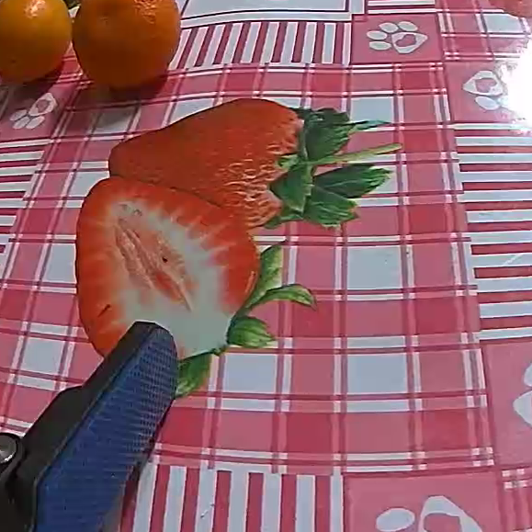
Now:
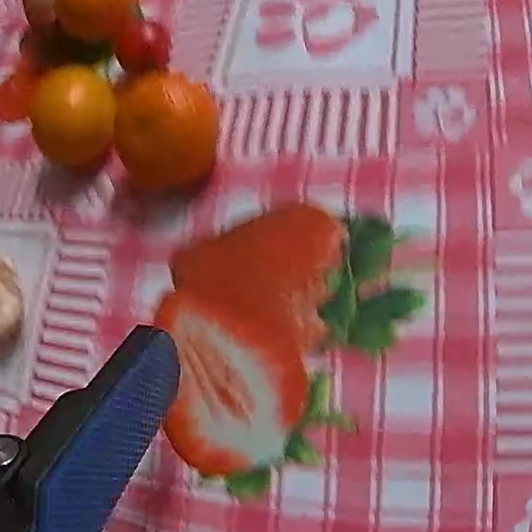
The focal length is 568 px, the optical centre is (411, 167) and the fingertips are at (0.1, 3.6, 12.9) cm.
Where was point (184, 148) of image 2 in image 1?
[146, 39]
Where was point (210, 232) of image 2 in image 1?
[157, 126]
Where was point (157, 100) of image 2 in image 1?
out of view
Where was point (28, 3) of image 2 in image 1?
out of view
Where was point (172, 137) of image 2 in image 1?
[135, 23]
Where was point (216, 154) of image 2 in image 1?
[169, 68]
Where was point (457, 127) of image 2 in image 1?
[410, 46]
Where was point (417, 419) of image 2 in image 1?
[385, 287]
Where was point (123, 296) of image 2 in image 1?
[52, 190]
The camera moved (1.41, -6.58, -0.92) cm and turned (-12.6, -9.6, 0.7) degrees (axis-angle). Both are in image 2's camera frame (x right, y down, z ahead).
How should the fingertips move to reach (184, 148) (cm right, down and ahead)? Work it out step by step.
In image 1: (146, 39)
Lens distortion: significant, but it mostly cancels in the depth
With the camera's turn undone = (146, 39) rotated by (12.6, 9.6, -0.7) degrees = (237, -86)
Disparity in y = -86 - 148 = -234 px
Pixels from centre = -86 - 167 = -253 px
Depth = (focal length * move down - pixels from centre * move ahead) / disparity = (568 * (-6.58) - (-253) * (-0.92)) / (-234) = (-3737.44 - 232.76) / (-234) = -3970.2 / (-234) = 17.0 cm
Right of the camera ~ -7.2 cm
Down from the camera ~ -0.6 cm
Offset = (right, down, depth) - fingertips = (-7.2, -0.6, 17.0) - (0.1, 3.6, 12.9) = (-7.3, -4.2, 4.1) cm
Would the fingertips close on that exact spot? no
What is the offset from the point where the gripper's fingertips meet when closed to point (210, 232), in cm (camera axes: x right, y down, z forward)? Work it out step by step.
In image 1: (157, 126)
Lens distortion: significant, but it mostly cancels in the depth
With the camera's turn undone = (157, 126) rotated by (12.6, 9.6, -0.7) degrees = (256, 5)
Disparity in y = 5 - 232 = -227 px
Pixels from centre = 5 - 167 = -162 px
Depth = (focal length * move down - pixels from centre * move ahead) / disparity = (568 * (-6.58) - (-162) * (-0.92)) / (-227) = (-3737.44 - 149.04) / (-227) = -3886.48 / (-227) = 17.1 cm
Right of the camera ~ -6.3 cm
Down from the camera ~ 2.0 cm
Offset = (right, down, depth) - fingertips = (-6.3, 2.0, 17.1) - (0.1, 3.6, 12.9) = (-6.4, -1.6, 4.2) cm
Would the fingertips close on that exact spot? no
